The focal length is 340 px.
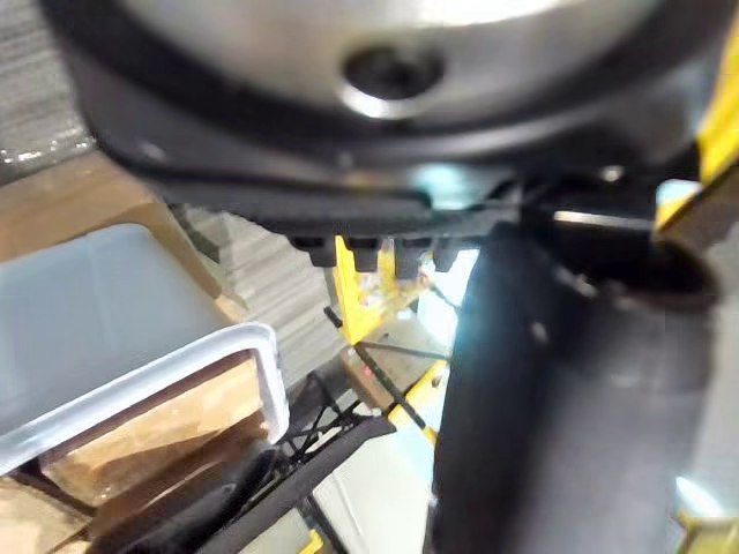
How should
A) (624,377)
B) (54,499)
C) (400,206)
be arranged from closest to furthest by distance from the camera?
(624,377) < (400,206) < (54,499)

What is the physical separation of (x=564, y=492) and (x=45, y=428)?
17.32 inches

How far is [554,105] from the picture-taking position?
0.045 metres

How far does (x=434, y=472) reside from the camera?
68 millimetres

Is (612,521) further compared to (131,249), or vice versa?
(131,249)

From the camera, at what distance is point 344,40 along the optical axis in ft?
0.133

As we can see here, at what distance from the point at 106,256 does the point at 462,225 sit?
0.523 metres

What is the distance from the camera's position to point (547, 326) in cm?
4.4

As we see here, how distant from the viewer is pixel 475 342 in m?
0.055

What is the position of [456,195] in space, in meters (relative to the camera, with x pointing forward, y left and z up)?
(0.057, -0.012, 0.017)

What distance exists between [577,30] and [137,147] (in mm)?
58

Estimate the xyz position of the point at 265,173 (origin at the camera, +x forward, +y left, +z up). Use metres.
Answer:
(0.051, 0.018, 0.018)

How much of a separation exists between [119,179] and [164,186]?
2.117 feet

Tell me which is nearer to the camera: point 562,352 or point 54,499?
point 562,352

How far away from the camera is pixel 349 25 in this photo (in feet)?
0.129

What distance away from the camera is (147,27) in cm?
3.9

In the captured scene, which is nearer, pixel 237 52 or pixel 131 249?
pixel 237 52

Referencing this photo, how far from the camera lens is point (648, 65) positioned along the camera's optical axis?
0.043m

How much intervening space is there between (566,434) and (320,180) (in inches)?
1.93

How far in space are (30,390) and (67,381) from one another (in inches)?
1.26

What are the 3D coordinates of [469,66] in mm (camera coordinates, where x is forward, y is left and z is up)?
(42, -11, 28)

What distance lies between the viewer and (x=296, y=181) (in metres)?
0.053

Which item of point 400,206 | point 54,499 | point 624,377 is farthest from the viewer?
point 54,499
